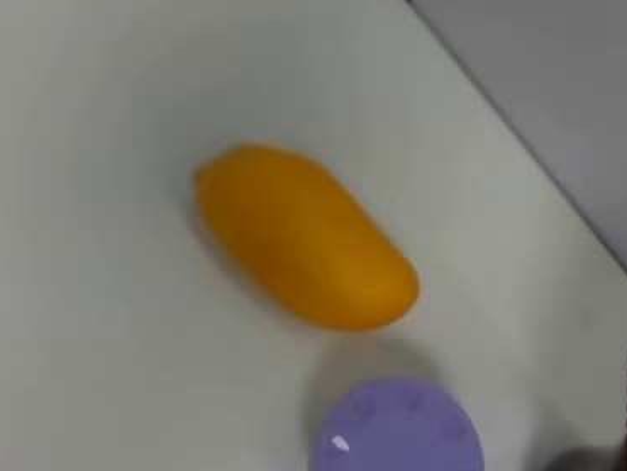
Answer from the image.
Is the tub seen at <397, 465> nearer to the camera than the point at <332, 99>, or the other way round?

The tub seen at <397, 465>

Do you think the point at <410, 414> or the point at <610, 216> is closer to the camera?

The point at <410, 414>

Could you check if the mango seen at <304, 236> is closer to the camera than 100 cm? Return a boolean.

True

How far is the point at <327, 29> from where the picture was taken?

About 55.7 cm

